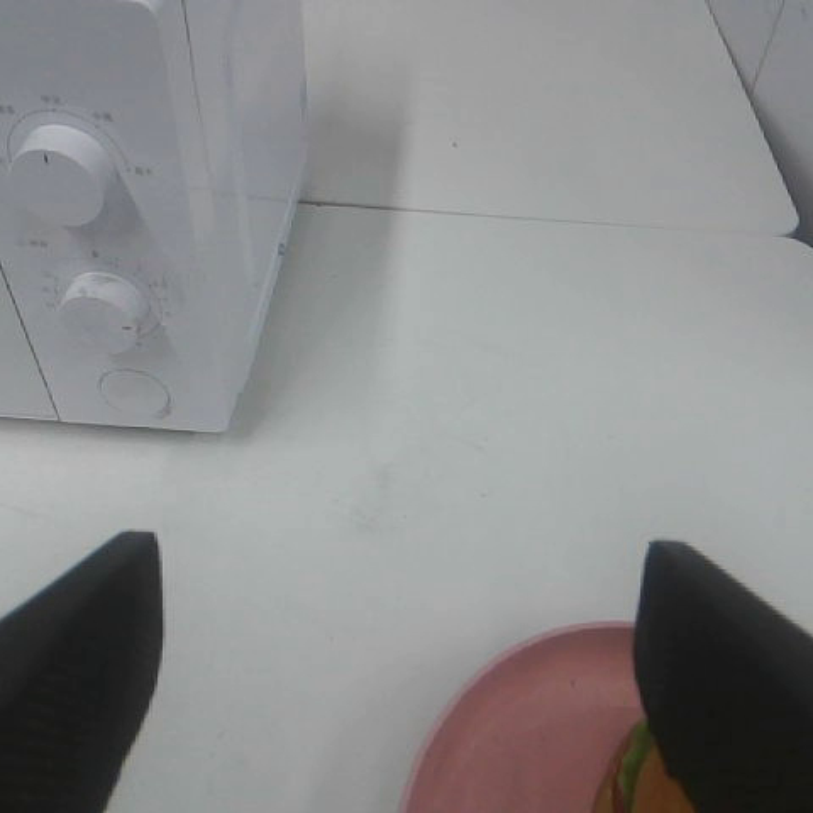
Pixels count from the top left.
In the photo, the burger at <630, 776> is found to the right of the gripper.
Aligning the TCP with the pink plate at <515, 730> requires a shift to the right.
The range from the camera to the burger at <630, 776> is 31.1 centimeters.
